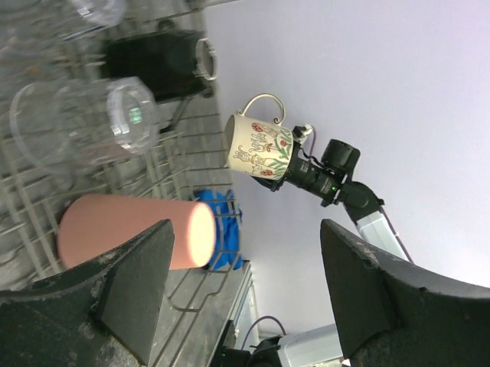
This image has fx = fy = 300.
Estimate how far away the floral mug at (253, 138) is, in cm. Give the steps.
True size ≈ 11.8 cm
Endpoints: (227, 141), (291, 134)
Apparent size = √((291 − 227)² + (141 − 134)²) = 64 px
Depth = focal length × true size / apparent size = 300 × 11.8 / 64 = 55.3 cm
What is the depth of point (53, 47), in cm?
28.9
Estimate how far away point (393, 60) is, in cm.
65.7
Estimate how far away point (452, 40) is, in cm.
62.0
